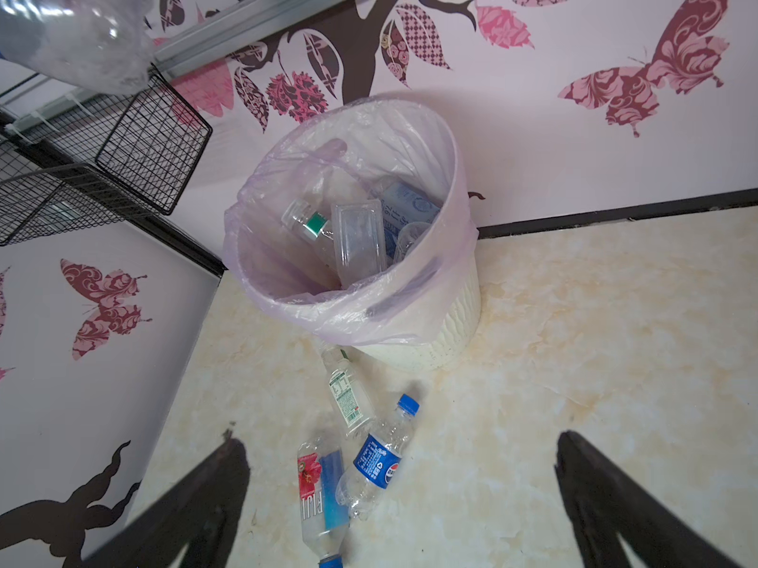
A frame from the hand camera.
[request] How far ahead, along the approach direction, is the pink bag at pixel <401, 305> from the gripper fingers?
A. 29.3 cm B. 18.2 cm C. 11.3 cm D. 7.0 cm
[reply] B. 18.2 cm
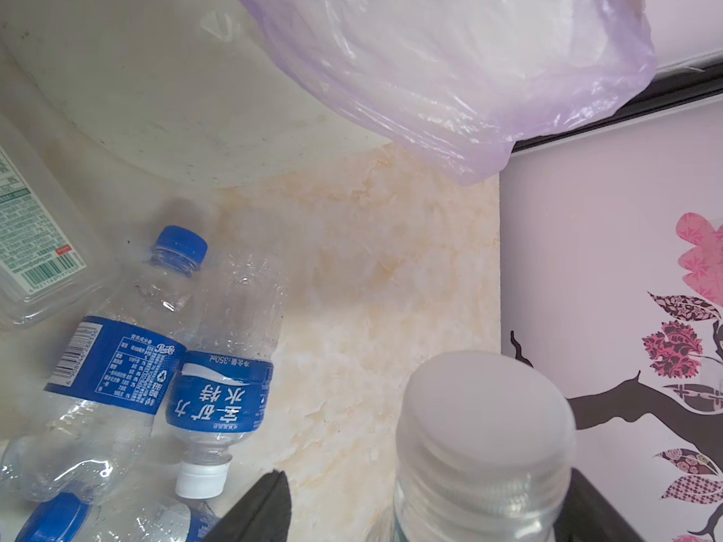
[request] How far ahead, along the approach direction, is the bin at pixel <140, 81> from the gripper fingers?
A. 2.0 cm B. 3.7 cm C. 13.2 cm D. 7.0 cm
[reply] C. 13.2 cm
